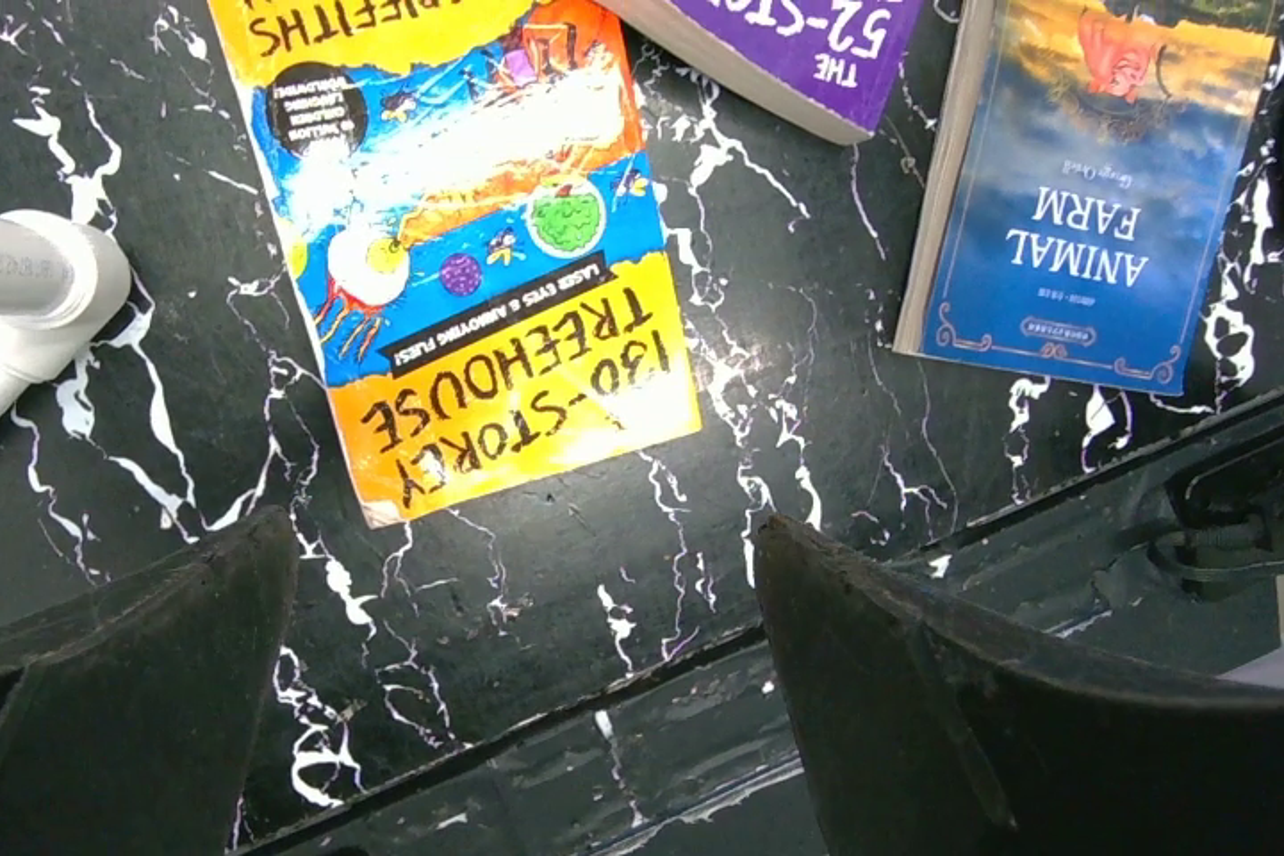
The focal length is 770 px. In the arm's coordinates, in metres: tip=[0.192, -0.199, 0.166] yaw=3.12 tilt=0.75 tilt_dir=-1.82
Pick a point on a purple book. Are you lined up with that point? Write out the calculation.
Purple book: pixel (803, 54)
Going straight down, the gripper lands at: (455, 432)
Error right in the picture ~ 0.123 m
Error up in the picture ~ 0.132 m
Picture right, in the arm's axes = (cos(yaw), sin(yaw)) = (cos(3.12), sin(3.12)) = (-1.000, 0.022)
Picture up, in the arm's axes = (-sin(yaw), cos(yaw)) = (-0.022, -1.000)
Move = error right * picture right + error up * picture up = 0.123 * (-1.000, 0.022) + 0.132 * (-0.022, -1.000) = (-0.126, -0.129) m
New position = tip + move = (0.192, -0.199) + (-0.126, -0.129) = (0.066, -0.328) m
Distance to move = sqrt((-0.126)**2 + (-0.129)**2) = 0.180 m
Lined up (within 0.02 m)? 0.180 >= 0.02, so no
